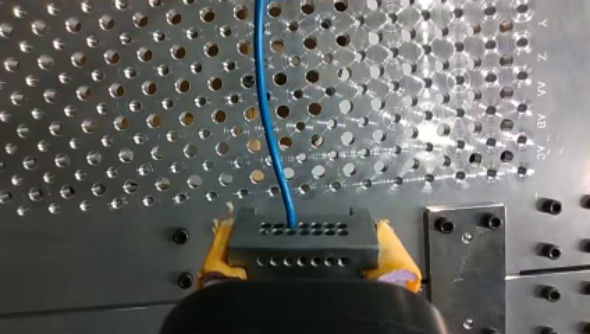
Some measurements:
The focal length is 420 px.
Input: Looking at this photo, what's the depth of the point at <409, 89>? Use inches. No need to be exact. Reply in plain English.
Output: The z-distance from the camera to the point at <409, 89> is 10in.
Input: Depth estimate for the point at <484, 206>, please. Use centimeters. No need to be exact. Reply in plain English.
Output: The estimated depth of the point at <484, 206> from the camera is 27cm.
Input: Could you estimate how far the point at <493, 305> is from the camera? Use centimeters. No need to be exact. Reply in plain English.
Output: The z-distance from the camera to the point at <493, 305> is 28cm.
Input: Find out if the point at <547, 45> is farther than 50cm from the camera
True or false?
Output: False.
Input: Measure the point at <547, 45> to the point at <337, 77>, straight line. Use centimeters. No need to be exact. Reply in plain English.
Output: Measured point to point, the point at <547, 45> and the point at <337, 77> are 13cm apart.
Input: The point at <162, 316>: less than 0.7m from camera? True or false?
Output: True.
